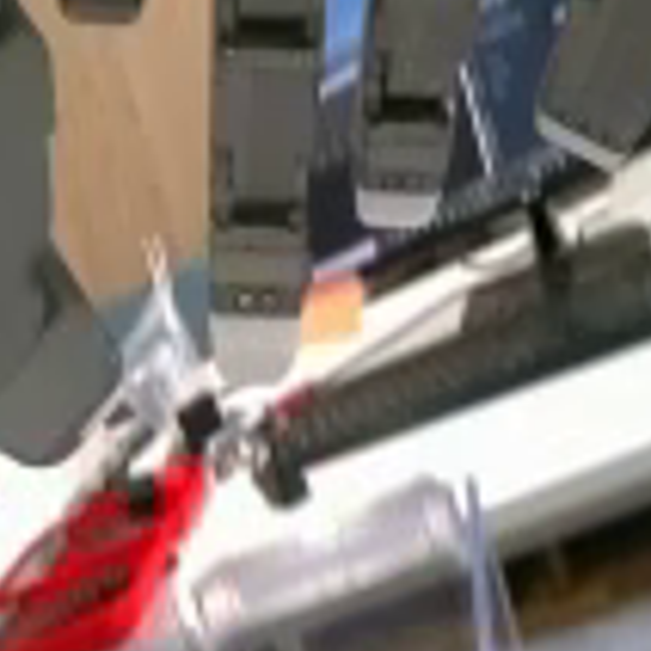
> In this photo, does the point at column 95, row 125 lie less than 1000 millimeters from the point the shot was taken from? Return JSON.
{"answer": false}
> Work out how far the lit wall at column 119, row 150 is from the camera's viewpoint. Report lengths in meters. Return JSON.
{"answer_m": 2.678}
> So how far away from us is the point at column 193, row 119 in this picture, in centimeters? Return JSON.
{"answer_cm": 262.6}
